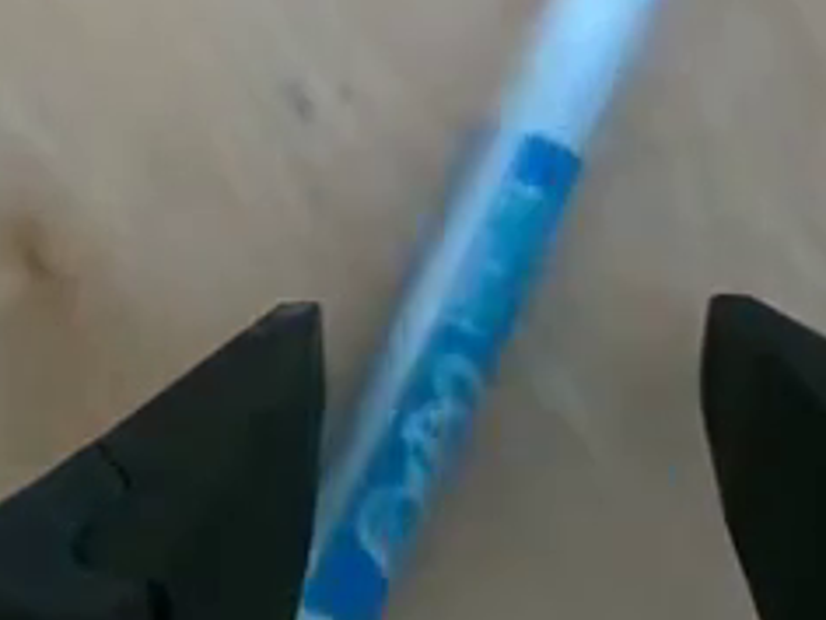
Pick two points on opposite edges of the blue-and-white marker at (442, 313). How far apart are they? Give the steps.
Physical size ≈ 1.1 cm
Endpoints: (406, 297), (505, 342)
Size in the image = √((505 - 406)² + (342 - 297)²) = 109 px
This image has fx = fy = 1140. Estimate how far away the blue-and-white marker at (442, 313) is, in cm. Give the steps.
Depth = focal length × physical size / size in the image = 1140 × 1.1 / 109 = 11.5 cm
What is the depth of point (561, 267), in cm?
11.9
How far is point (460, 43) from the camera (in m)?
0.121
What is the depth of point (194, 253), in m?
0.119
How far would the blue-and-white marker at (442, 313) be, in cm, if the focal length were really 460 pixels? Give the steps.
Depth = focal length × physical size / size in the image = 460 × 1.1 / 109 = 4.6 cm
